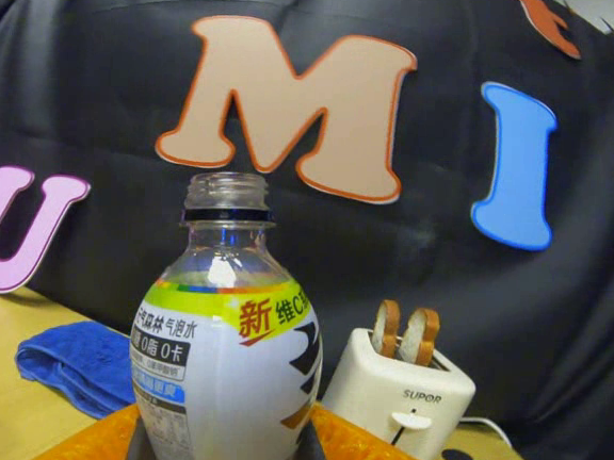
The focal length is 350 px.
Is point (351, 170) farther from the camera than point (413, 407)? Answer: yes
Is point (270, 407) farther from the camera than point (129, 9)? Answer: no
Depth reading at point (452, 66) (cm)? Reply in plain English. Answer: Looks like 50 centimetres.
